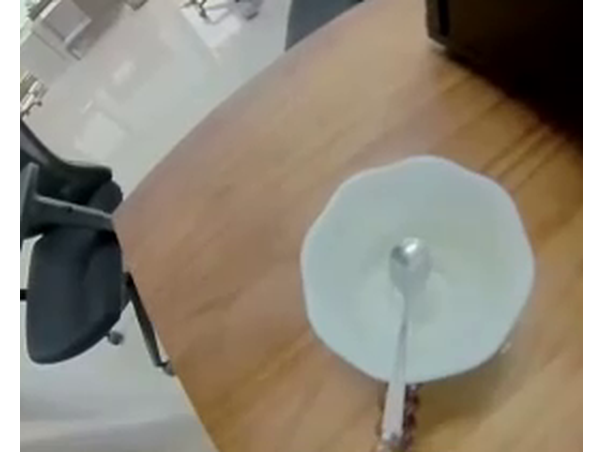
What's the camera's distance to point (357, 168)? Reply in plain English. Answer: The depth of point (357, 168) is 26.6 centimetres.
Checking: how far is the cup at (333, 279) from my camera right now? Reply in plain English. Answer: The cup at (333, 279) has a depth from the camera of 15.0 centimetres.
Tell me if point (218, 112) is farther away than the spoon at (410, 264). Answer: Yep
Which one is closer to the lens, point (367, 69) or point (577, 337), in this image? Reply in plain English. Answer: Of point (367, 69) and point (577, 337), the camera is closer to point (577, 337).
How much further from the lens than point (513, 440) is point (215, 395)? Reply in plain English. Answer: Compared with point (513, 440), point (215, 395) is farther from the lens by 10.3 centimetres.
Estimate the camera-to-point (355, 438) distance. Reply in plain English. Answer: Seen from the camera, point (355, 438) lies at a depth of 18.1 centimetres.
